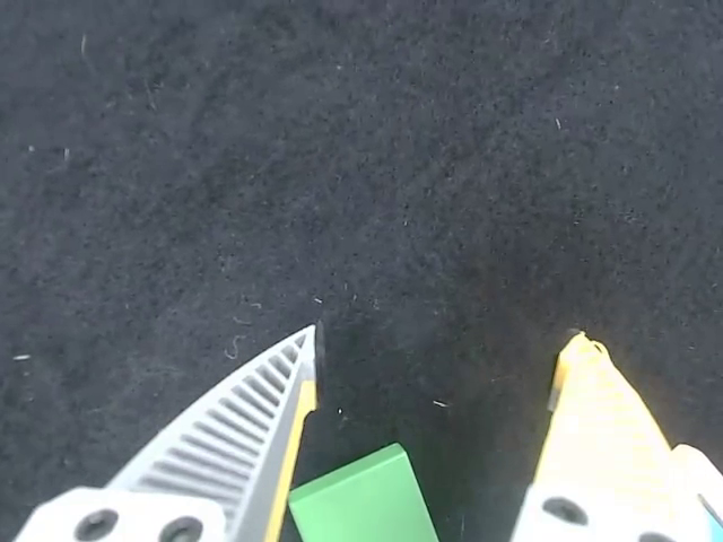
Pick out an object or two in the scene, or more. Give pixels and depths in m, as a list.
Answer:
- green square (363, 503): 0.140 m
- black cloth (339, 136): 0.149 m

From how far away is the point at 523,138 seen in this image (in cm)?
16.2

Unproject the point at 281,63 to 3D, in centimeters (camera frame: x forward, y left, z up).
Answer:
(14.6, 1.9, 5.7)

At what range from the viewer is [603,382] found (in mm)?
111

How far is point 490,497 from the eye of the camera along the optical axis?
0.527 ft

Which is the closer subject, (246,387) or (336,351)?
(246,387)

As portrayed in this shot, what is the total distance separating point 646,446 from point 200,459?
7.7cm

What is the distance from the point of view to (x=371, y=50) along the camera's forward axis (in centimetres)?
15.1

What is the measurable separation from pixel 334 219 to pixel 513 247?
0.058 meters

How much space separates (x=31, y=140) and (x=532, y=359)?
0.511ft

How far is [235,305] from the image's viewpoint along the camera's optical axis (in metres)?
0.144

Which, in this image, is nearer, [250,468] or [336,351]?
[250,468]

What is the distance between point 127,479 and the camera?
0.083m

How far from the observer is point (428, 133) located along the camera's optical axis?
0.155 meters

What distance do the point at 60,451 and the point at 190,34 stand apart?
116 millimetres

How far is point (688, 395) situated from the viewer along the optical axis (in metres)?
0.176

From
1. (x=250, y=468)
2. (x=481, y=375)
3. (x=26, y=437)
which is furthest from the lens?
(x=481, y=375)

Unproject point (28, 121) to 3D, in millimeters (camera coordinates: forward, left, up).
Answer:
(132, 82, 37)
